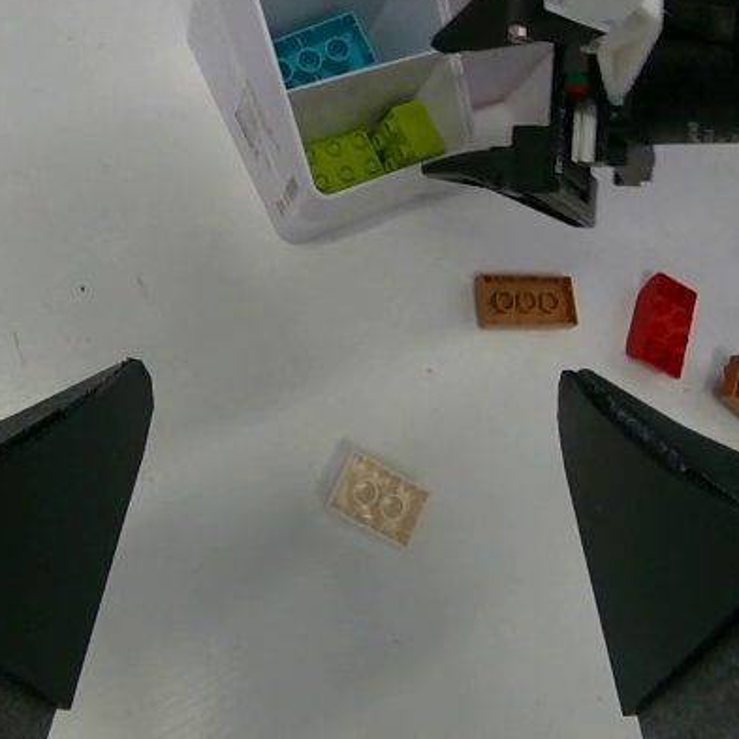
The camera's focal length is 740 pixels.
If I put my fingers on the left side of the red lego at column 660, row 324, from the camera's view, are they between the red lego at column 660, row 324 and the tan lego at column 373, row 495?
yes
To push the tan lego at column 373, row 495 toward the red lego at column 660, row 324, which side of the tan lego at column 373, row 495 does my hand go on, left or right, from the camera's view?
left
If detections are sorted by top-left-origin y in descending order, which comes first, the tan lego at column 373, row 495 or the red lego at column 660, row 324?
the tan lego
